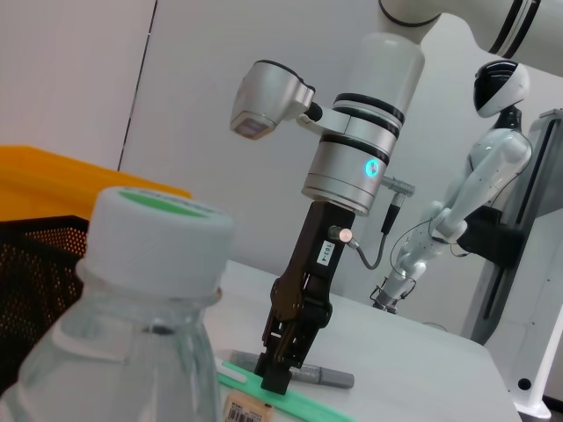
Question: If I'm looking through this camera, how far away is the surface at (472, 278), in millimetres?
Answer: Close to 2566 millimetres.

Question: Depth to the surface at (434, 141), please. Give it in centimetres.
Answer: About 249.6 centimetres from the camera.

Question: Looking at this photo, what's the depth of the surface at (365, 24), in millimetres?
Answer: It's roughly 777 millimetres from the lens.

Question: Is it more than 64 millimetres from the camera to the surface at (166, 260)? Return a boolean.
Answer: true

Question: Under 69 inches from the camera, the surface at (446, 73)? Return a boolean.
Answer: false

